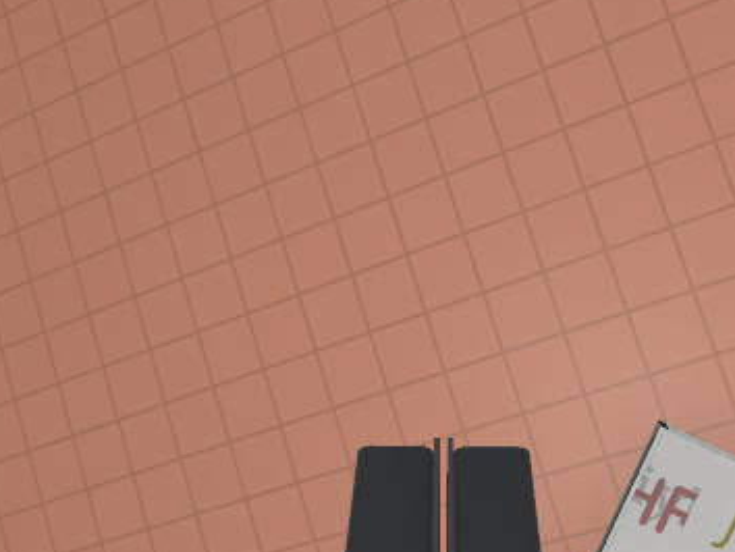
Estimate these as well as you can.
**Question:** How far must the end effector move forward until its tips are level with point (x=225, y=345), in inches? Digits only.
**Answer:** 4.1

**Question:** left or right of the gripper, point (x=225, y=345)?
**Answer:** left

